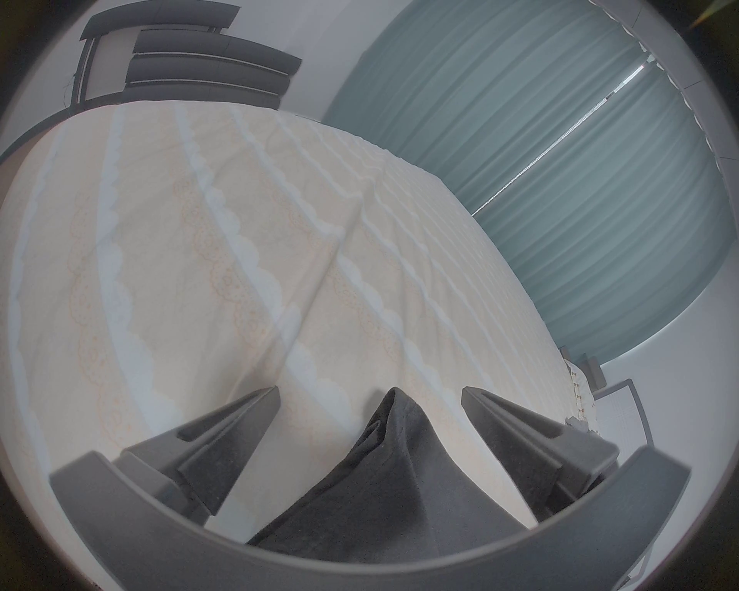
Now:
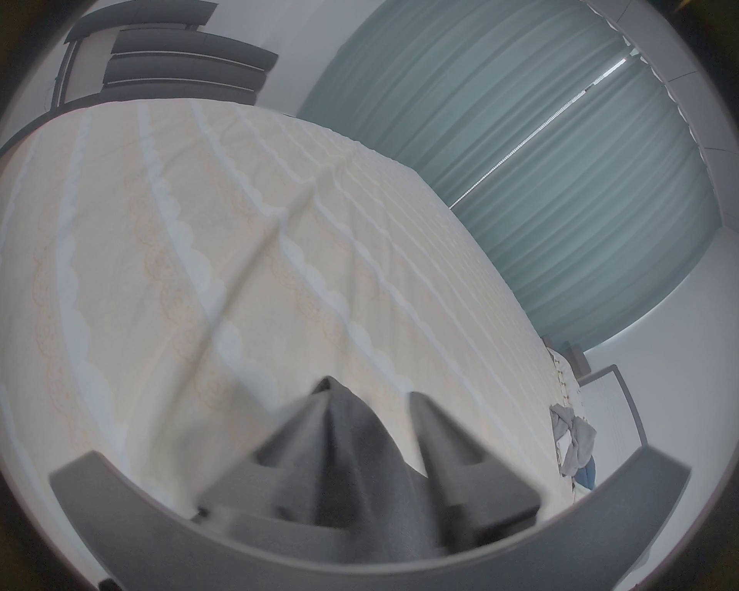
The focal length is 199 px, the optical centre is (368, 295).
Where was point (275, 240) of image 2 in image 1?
[334, 259]
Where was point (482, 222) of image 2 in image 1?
[504, 231]
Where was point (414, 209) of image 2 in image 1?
[444, 221]
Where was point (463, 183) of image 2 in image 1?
[486, 191]
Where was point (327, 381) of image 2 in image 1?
[392, 397]
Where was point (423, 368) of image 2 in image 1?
[463, 382]
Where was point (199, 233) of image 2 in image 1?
[264, 250]
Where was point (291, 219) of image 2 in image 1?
[345, 236]
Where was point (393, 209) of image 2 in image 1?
[426, 223]
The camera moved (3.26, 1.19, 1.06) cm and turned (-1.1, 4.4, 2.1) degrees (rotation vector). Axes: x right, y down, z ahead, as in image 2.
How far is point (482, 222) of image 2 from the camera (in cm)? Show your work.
Same point in image 1: (504, 231)
Lens distortion: too large to triangulate
Estimated depth: about 119.1 cm
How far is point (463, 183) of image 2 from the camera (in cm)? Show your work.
Same point in image 1: (486, 191)
Lens distortion: too large to triangulate
Estimated depth: about 115.0 cm
